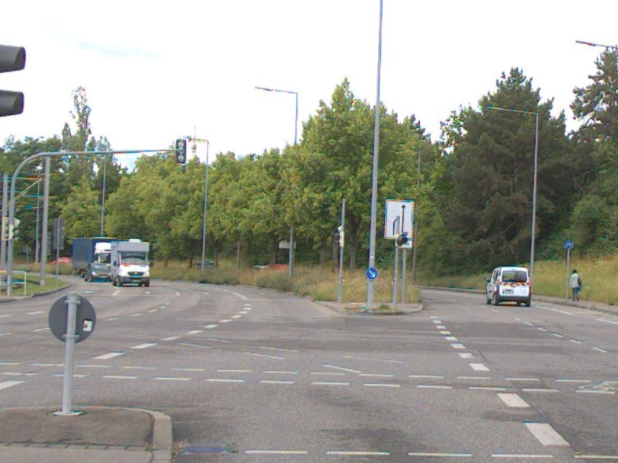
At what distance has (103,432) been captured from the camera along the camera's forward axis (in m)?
10.6

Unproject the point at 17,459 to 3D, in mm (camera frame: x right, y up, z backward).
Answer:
(-2176, -1635, -9447)

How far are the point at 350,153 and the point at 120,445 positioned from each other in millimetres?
53034

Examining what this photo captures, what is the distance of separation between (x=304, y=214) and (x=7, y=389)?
51136 mm

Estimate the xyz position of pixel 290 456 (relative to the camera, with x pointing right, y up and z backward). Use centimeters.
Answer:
(-14, -171, -983)

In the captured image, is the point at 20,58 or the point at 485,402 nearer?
the point at 20,58

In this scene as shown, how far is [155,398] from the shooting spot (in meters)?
13.9

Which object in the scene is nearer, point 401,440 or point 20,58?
point 20,58

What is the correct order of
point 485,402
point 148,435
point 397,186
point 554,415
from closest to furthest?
point 148,435 → point 554,415 → point 485,402 → point 397,186

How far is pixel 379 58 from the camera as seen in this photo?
4293cm

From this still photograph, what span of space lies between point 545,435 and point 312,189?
165 feet

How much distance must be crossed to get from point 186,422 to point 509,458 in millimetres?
3447

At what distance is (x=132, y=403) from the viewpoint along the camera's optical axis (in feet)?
43.4

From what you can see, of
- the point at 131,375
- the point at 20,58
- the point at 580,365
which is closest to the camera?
the point at 20,58

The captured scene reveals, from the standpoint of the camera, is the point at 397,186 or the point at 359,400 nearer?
the point at 359,400

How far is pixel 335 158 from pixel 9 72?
180ft

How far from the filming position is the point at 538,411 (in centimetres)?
1310

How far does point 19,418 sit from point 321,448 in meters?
2.76

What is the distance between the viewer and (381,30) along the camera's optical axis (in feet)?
141

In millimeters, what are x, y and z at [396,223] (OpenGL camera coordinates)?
(3816, 318, -53314)

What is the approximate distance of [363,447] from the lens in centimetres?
1037

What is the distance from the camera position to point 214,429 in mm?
11411

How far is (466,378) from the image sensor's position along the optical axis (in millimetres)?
17320
